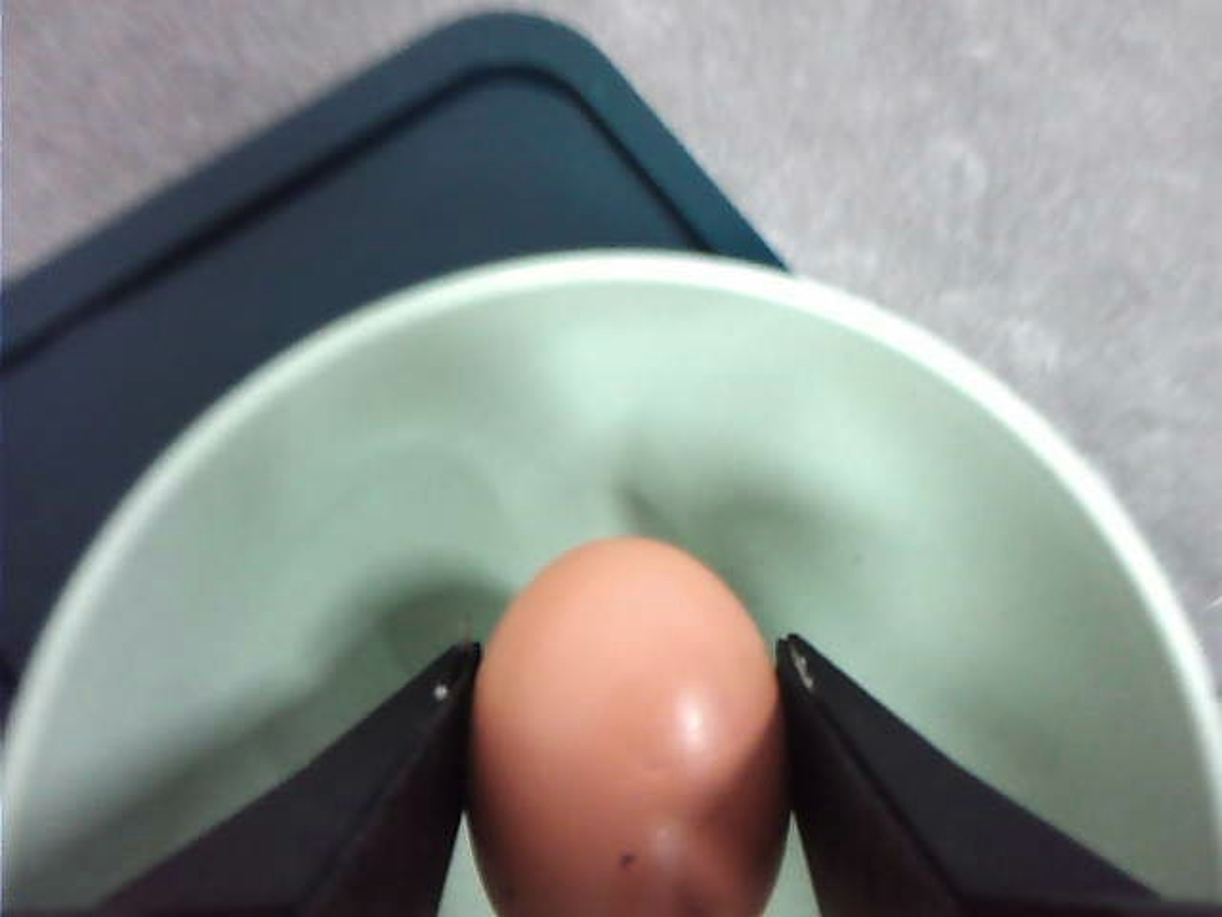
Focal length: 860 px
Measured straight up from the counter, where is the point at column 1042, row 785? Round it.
Approx. 5 centimeters

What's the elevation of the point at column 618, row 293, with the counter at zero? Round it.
Approx. 6 centimeters

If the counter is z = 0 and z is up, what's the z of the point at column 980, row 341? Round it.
Approx. 0 centimeters

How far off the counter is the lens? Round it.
Approx. 16 centimeters

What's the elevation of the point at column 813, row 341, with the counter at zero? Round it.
Approx. 6 centimeters

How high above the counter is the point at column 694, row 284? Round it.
Approx. 6 centimeters

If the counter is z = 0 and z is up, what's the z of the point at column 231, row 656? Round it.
Approx. 4 centimeters

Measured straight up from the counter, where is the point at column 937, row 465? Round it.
Approx. 5 centimeters

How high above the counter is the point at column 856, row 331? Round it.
Approx. 6 centimeters

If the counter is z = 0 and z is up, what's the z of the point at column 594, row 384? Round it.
Approx. 4 centimeters

